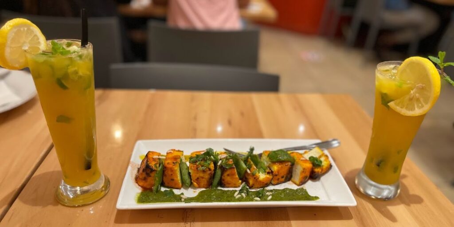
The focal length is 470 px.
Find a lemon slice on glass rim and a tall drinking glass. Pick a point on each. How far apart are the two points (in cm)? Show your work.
Lemon slice on glass rim: pixel (420, 88), depth: about 53.1 cm
Tall drinking glass: pixel (70, 118), depth: about 53.8 cm
Gap across the image: about 40.2 cm
Depth gap = 53.8 - 53.1 = 0.7 cm
Distance = sqrt(gap across the image^2 + depth gap^2) = sqrt(40.2^2 + 0.7^2) = 40.2 cm
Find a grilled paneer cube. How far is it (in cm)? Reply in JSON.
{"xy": [148, 170], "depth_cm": 58.1}
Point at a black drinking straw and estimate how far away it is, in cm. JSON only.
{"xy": [84, 29], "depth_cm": 52.2}
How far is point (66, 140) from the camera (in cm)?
55.0
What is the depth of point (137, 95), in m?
0.843
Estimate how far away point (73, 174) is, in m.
0.570
